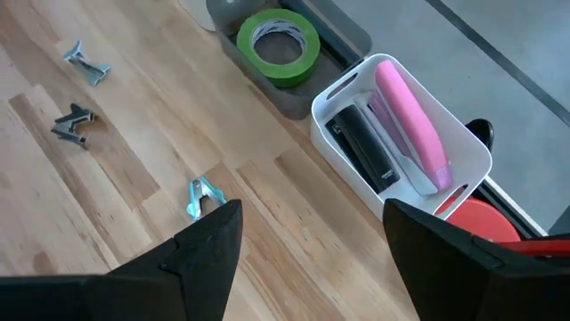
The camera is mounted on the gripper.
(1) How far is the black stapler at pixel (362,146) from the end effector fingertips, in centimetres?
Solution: 27.4
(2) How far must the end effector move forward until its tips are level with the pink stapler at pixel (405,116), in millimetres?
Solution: 252
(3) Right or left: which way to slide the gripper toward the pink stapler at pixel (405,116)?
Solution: right
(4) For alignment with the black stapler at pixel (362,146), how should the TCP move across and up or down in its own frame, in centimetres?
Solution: right 8.1, down 5.6
